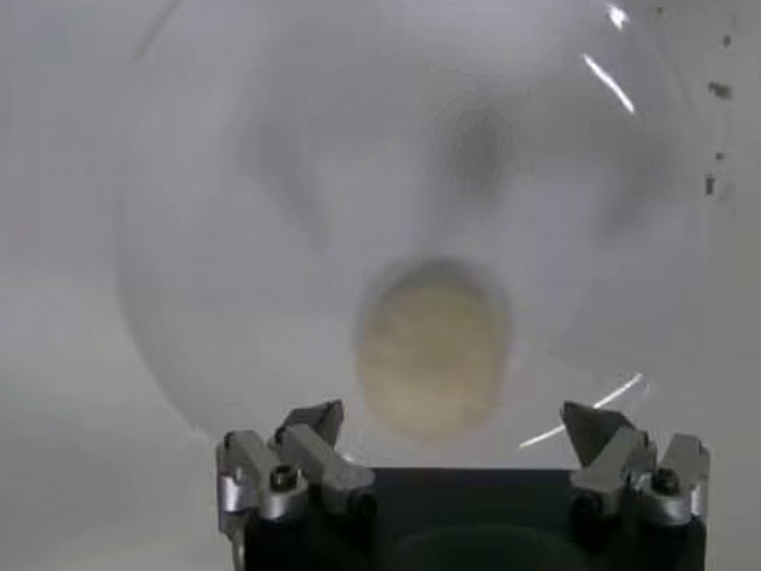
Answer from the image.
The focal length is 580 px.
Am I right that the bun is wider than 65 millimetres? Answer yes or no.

Yes

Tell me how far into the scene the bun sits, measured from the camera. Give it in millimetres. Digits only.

325

